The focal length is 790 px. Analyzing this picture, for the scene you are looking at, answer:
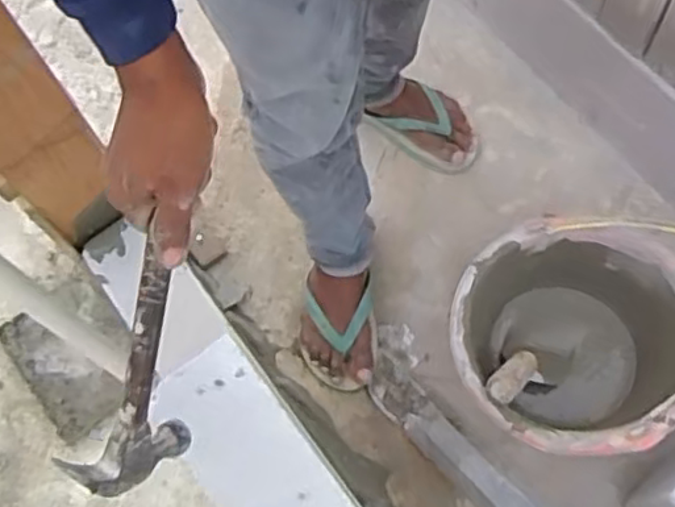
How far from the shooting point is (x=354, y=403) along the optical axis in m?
1.09

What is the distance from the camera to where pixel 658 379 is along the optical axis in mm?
964

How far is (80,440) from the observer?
1093 millimetres

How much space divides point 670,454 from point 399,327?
377 millimetres

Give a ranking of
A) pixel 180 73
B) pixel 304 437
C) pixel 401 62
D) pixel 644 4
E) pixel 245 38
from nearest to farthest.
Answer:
1. pixel 180 73
2. pixel 245 38
3. pixel 304 437
4. pixel 644 4
5. pixel 401 62

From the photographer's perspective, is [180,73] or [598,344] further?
[598,344]

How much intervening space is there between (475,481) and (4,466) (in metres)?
0.64

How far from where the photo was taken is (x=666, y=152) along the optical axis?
1.12 meters

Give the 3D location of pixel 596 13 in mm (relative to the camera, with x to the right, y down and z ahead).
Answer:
(348, -323, 1059)

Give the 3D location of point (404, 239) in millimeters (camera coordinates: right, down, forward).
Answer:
(98, -23, 1164)

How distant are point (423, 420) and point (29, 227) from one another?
668mm

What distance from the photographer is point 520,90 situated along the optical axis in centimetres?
127.1

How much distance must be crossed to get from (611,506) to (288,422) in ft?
1.70

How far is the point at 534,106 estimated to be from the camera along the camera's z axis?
1.26m

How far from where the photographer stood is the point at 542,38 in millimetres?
1174

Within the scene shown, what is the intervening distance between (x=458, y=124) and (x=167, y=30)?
817 millimetres

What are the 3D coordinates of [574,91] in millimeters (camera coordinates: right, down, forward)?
(361, -249, 1208)

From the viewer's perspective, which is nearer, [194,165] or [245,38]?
[194,165]

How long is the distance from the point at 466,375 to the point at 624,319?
0.28m

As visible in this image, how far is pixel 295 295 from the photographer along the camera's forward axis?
1152 mm

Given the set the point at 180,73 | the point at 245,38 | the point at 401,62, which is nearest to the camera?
the point at 180,73

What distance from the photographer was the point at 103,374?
1139mm
